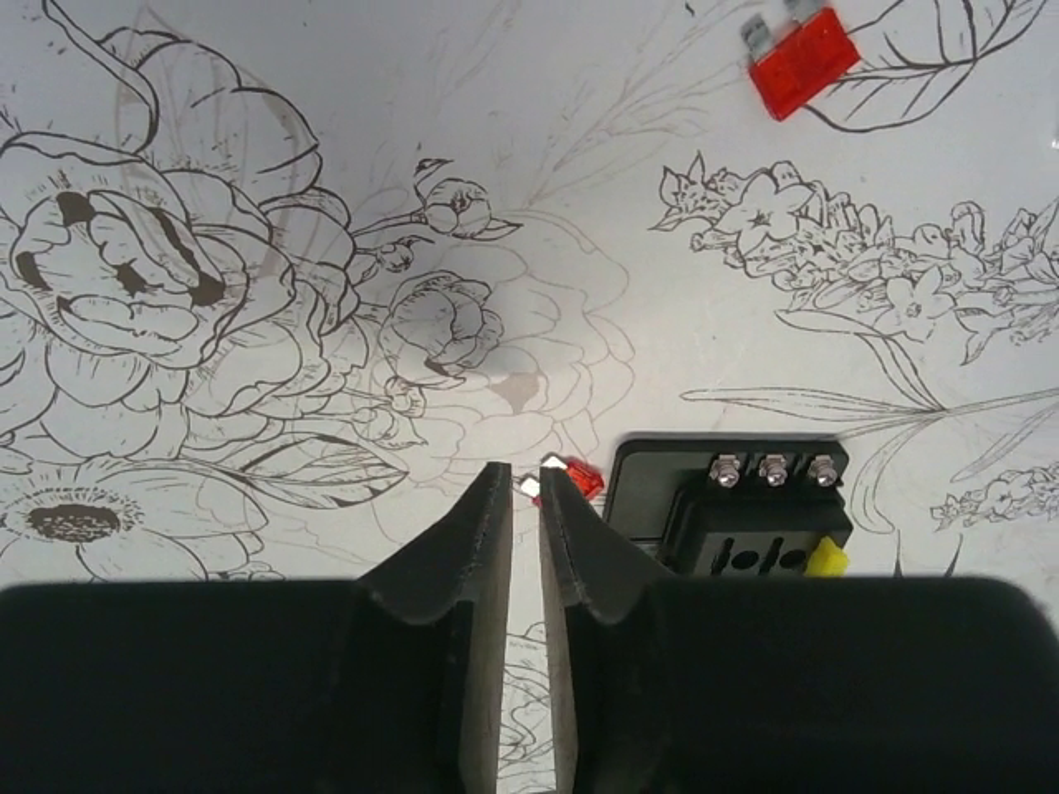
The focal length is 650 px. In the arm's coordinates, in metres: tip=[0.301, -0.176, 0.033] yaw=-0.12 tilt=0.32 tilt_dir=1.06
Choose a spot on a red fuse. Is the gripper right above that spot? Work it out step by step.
Red fuse: pixel (791, 70)
Spot straight below the gripper: (493, 408)
Gap right in the image ≈ 0.063 m
Gap up in the image ≈ 0.081 m
Image right, in the arm's axes = (cos(yaw), sin(yaw)) = (cos(-0.12), sin(-0.12)) = (0.993, -0.120)
Image up, in the arm's axes = (-sin(yaw), cos(yaw)) = (0.120, 0.993)
Move = gap right × image right + gap up × image up = 0.063 × (0.993, -0.120) + 0.081 × (0.120, 0.993) = (0.072, 0.073) m
New position = tip + move = (0.301, -0.176) + (0.072, 0.073) = (0.373, -0.103) m
Length of the move = √(0.072² + 0.073²) = 0.103 m
Lined up (within 0.02 m)? 0.103 ≥ 0.02, so no
